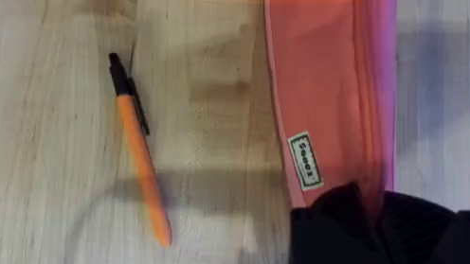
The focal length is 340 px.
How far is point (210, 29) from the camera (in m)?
0.271
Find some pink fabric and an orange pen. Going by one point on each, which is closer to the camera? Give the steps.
Pink fabric: pixel (325, 95), depth ≈ 20.0 cm
Orange pen: pixel (140, 166), depth ≈ 24.7 cm
Comparison: 20.0 < 24.7
Answer: pink fabric
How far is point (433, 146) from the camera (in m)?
0.281
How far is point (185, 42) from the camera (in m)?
0.267
